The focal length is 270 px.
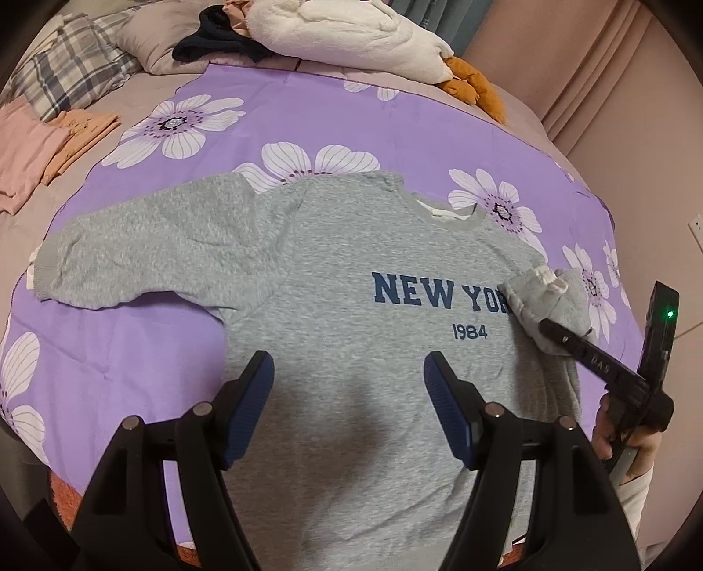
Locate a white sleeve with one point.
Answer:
(633, 491)

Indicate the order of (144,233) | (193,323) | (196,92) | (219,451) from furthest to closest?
1. (196,92)
2. (144,233)
3. (193,323)
4. (219,451)

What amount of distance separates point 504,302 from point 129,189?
48.2 cm

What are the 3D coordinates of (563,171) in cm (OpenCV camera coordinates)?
(60.0, -33.0, 53.8)

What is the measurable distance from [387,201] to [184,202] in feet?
0.761

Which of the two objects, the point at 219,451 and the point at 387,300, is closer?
the point at 219,451

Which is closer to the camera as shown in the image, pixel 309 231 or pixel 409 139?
pixel 309 231

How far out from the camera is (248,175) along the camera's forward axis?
28.1 centimetres

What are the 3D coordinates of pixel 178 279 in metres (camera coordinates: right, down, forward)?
(-0.126, -0.005, 0.165)

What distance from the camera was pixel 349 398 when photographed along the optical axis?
0.191m

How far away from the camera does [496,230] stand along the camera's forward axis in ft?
1.194

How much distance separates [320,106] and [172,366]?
0.484 meters

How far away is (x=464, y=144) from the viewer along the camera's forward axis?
0.491m

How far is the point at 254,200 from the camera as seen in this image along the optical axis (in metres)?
0.254

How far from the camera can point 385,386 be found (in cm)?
20.4

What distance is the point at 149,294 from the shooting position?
183 millimetres

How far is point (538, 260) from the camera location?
0.356m

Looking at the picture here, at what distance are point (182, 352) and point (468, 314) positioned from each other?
273 mm
